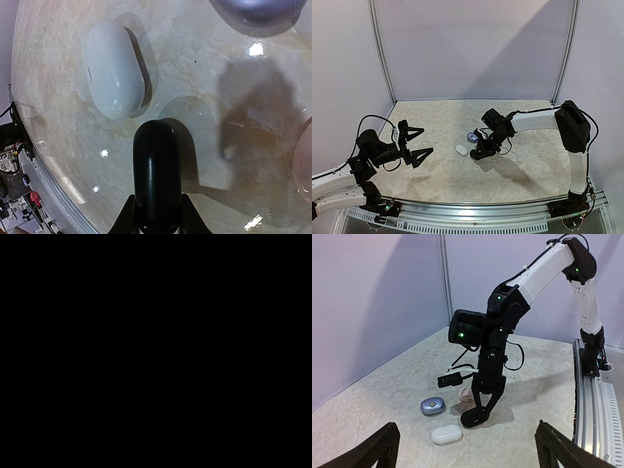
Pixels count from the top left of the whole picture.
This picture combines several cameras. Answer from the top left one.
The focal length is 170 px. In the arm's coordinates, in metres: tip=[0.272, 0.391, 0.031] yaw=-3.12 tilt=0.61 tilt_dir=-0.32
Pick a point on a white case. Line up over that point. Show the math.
White case: at (114, 75)
Where the gripper would land: (174, 184)
Gap right in the picture ~ -0.026 m
Gap up in the picture ~ 0.075 m
Picture right, in the arm's axes = (cos(yaw), sin(yaw)) = (cos(-3.12), sin(-3.12)) = (-1.000, -0.022)
Picture up, in the arm's axes = (-sin(yaw), cos(yaw)) = (0.022, -1.000)
Move = gap right * picture right + gap up * picture up = -0.026 * (-1.000, -0.022) + 0.075 * (0.022, -1.000) = (0.028, -0.074) m
New position = tip + move = (0.272, 0.391) + (0.028, -0.074) = (0.300, 0.317) m
Length of the move = sqrt(0.028**2 + (-0.074)**2) = 0.079 m
Lined up before the move (within 0.02 m)? 0.079 >= 0.02, so no
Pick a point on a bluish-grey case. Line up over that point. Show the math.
Bluish-grey case: at (258, 10)
Where the gripper would land: (174, 184)
Gap right in the picture ~ 0.046 m
Gap up in the picture ~ 0.099 m
Picture right, in the arm's axes = (cos(yaw), sin(yaw)) = (cos(-3.12), sin(-3.12)) = (-1.000, -0.022)
Picture up, in the arm's axes = (-sin(yaw), cos(yaw)) = (0.022, -1.000)
Move = gap right * picture right + gap up * picture up = 0.046 * (-1.000, -0.022) + 0.099 * (0.022, -1.000) = (-0.044, -0.100) m
New position = tip + move = (0.272, 0.391) + (-0.044, -0.100) = (0.228, 0.291) m
Length of the move = sqrt((-0.044)**2 + (-0.100)**2) = 0.109 m
Lined up before the move (within 0.02 m)? 0.109 >= 0.02, so no
